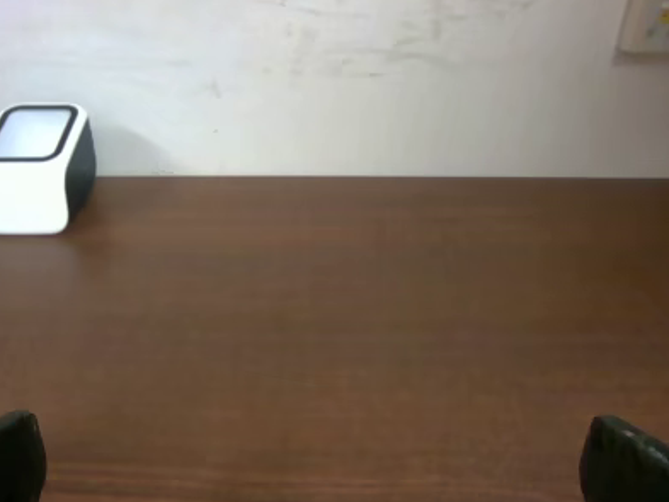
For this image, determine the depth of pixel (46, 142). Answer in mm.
498 mm

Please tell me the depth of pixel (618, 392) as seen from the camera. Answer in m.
0.349 m

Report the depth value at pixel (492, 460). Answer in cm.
30.0 cm

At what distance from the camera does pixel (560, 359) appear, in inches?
14.7 in

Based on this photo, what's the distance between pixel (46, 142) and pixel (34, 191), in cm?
5.4 cm

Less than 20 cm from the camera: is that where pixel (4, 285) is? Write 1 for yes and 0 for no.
0

